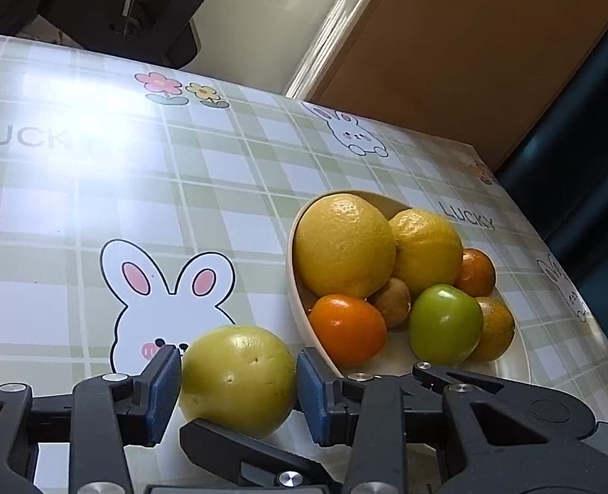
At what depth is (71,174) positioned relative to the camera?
231mm

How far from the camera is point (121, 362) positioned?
0.179m

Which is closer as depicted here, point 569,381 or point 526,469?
point 526,469

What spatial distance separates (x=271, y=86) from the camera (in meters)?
1.247

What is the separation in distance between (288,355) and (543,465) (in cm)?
10.1

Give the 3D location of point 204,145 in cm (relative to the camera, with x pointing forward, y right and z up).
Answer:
(31.4, -6.8, 7.1)

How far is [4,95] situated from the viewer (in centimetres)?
24.3

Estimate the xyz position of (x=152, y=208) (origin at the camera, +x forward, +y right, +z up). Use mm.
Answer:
(247, -84, 21)

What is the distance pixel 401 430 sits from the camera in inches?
3.18

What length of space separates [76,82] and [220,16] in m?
0.948

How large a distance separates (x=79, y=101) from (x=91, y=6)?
0.788 meters

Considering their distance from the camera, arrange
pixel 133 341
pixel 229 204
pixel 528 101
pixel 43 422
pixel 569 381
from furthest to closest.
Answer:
1. pixel 528 101
2. pixel 569 381
3. pixel 229 204
4. pixel 133 341
5. pixel 43 422

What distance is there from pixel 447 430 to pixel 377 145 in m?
0.404

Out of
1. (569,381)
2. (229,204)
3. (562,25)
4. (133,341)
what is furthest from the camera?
(562,25)

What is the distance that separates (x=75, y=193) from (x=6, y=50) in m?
0.168

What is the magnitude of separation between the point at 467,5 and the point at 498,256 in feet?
1.126

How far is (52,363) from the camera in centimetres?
16.1

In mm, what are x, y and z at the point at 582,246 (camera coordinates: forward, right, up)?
(597, 414, 1)

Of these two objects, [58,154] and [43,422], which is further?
[58,154]

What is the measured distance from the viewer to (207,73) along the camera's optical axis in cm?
120.8

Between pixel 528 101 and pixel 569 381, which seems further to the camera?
pixel 528 101

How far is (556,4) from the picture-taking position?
0.509 meters

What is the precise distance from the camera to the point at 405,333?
0.907 feet
